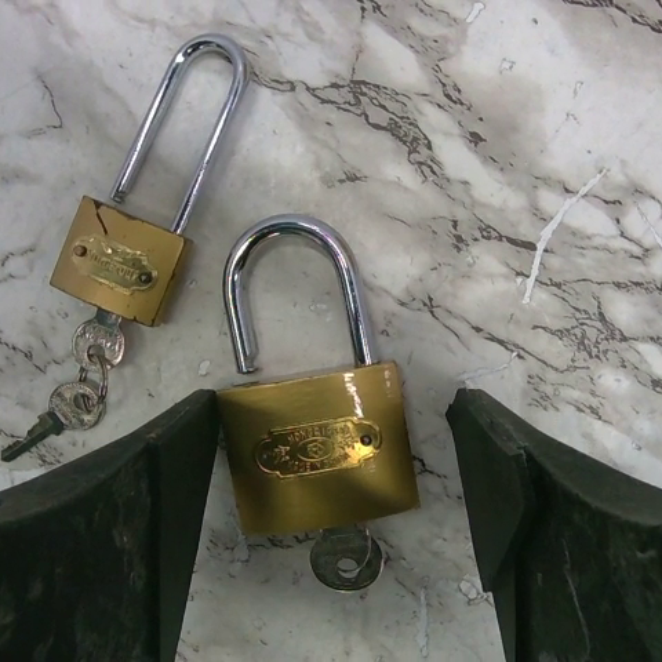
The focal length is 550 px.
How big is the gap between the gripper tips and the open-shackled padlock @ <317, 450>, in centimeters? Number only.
1.5
